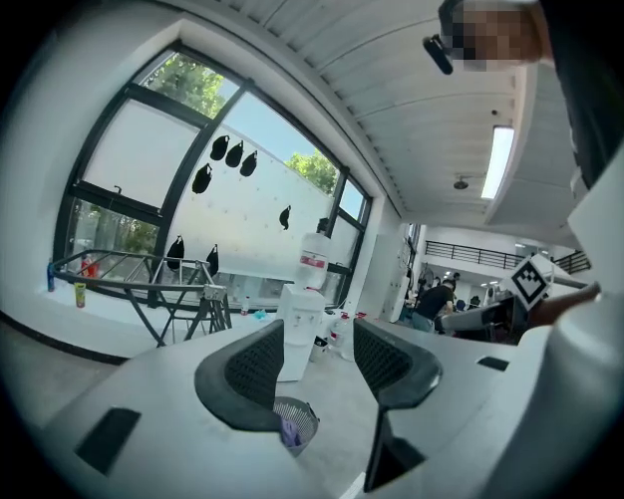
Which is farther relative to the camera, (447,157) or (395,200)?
(395,200)

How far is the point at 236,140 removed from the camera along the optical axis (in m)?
1.127

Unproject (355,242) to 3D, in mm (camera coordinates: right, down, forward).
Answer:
(773, -125, 2606)

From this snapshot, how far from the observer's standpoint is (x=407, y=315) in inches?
132.39

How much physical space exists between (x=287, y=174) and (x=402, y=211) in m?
2.960

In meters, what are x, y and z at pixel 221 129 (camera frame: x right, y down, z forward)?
(-0.809, -1.054, 1.012)

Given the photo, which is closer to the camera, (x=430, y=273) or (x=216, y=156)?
(x=216, y=156)

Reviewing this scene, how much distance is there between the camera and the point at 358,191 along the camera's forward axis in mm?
2535

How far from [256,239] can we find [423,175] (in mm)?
2676

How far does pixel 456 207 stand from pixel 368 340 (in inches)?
148.40

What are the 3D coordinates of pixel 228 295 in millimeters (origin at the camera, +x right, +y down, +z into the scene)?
(-828, 454, 1360)

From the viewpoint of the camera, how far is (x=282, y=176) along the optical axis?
1521 millimetres

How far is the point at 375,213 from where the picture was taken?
262.5 centimetres

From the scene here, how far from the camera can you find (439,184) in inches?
77.53

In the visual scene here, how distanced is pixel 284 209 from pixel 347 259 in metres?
1.419

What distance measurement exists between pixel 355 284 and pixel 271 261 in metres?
1.578

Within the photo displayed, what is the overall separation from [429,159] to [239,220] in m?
2.562

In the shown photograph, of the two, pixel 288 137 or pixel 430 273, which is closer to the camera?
pixel 288 137

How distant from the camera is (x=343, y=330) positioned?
1.777 m

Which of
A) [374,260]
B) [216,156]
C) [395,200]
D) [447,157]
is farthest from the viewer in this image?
[395,200]

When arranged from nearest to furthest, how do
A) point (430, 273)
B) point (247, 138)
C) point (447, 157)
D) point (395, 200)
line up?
point (247, 138) < point (447, 157) < point (395, 200) < point (430, 273)

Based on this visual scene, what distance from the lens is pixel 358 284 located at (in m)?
2.481

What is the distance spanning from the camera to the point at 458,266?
5.265 meters
